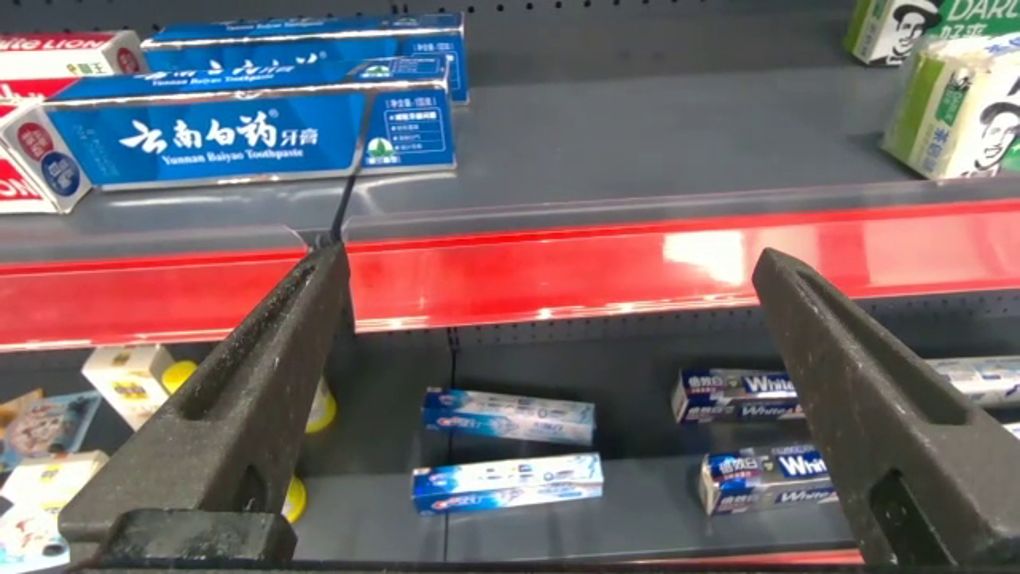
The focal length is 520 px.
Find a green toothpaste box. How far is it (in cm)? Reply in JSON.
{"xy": [953, 128], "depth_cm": 22.0}
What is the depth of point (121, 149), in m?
0.247
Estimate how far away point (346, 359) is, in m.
0.701
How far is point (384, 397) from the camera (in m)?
0.662
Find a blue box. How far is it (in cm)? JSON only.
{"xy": [278, 121], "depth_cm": 24.2}
